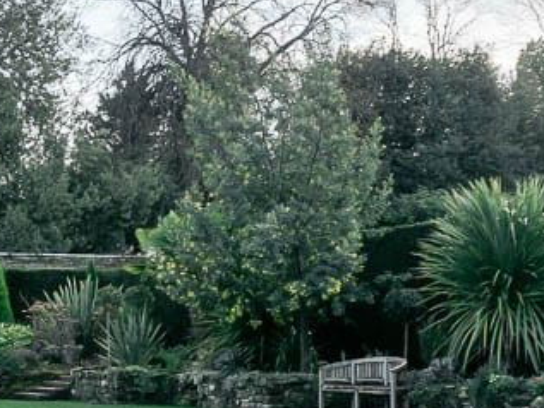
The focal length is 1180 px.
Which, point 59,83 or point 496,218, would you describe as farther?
point 59,83

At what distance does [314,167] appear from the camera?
613 inches

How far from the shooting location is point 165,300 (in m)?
20.2

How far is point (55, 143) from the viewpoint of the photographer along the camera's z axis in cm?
3120

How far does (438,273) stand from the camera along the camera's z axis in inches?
556

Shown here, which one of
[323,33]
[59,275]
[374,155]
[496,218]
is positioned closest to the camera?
[496,218]

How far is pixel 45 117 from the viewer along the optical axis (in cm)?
3145

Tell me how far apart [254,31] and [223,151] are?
15155mm

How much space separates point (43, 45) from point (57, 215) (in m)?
5.19

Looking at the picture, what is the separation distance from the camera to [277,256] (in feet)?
49.9

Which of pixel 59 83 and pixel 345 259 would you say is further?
pixel 59 83

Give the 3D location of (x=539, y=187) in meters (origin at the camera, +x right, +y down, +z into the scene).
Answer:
(3.04, -0.20, 13.87)

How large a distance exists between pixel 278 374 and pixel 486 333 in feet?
10.9

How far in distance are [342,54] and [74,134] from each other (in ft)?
26.9

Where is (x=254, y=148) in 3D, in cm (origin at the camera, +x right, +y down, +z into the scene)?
(-23, -74, 1567)

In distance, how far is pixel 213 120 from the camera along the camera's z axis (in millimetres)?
15829

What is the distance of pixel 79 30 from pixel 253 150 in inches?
718

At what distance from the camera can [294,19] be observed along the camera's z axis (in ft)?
101

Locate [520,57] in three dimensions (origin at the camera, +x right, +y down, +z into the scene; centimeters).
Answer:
(613, -365, 2976)

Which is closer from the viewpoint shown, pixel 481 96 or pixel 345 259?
pixel 345 259

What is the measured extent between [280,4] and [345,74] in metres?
4.04

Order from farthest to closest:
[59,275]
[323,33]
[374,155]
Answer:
[323,33] → [59,275] → [374,155]

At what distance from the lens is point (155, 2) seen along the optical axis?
30542 mm
